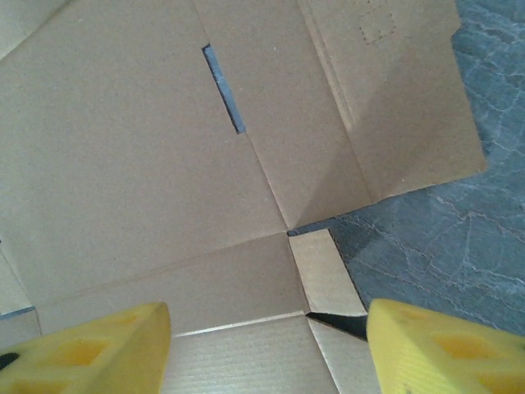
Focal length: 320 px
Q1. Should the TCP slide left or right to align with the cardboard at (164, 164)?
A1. Left.

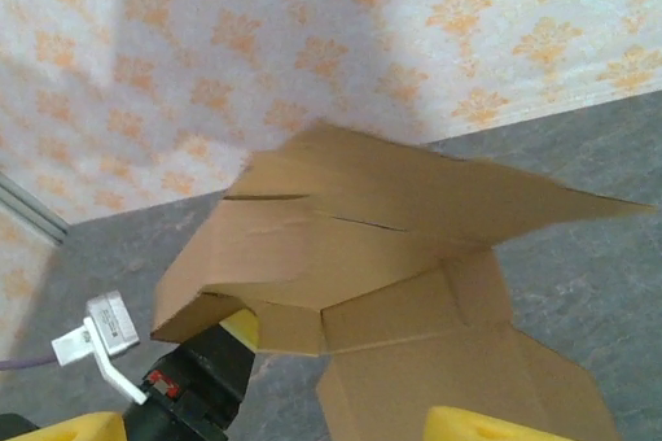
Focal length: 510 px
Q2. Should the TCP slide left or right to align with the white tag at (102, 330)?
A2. Left.

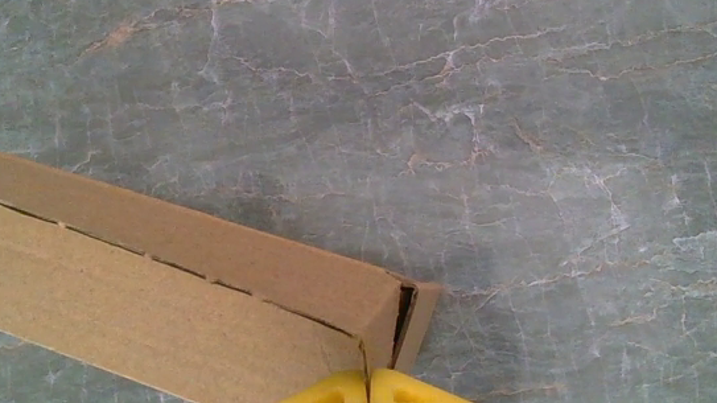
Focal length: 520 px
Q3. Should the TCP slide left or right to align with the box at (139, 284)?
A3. Left.

